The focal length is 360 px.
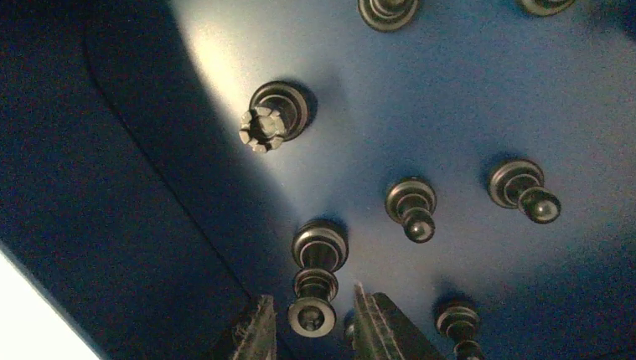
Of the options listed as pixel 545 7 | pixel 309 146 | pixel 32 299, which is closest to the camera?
pixel 545 7

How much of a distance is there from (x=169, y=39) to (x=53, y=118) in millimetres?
38

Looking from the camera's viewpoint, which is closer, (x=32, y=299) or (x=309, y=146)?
(x=309, y=146)

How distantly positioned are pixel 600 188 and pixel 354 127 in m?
0.08

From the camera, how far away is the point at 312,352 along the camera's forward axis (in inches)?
5.58

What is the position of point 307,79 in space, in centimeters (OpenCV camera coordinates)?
(-0.3, -2.9, 10.5)

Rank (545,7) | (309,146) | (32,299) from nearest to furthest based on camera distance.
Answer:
(545,7) → (309,146) → (32,299)

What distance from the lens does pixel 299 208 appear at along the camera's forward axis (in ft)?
0.39

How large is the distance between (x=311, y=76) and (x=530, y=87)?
61 mm

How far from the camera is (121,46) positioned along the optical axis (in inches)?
4.16

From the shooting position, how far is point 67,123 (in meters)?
0.09

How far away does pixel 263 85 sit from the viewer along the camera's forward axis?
103mm

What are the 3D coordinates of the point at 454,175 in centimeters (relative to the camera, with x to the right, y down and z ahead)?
(4.2, -0.1, 11.1)

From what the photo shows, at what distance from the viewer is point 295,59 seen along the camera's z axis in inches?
4.07

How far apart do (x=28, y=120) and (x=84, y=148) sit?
1.4cm

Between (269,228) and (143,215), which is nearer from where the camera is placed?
(143,215)

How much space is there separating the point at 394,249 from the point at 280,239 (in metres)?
0.04

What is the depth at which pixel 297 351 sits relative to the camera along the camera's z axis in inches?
5.61

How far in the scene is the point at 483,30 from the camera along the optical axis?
3.79 inches

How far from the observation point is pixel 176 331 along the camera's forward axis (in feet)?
0.31

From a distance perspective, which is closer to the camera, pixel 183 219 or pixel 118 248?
pixel 118 248

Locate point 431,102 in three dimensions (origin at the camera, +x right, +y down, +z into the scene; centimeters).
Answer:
(3.3, -2.2, 10.4)
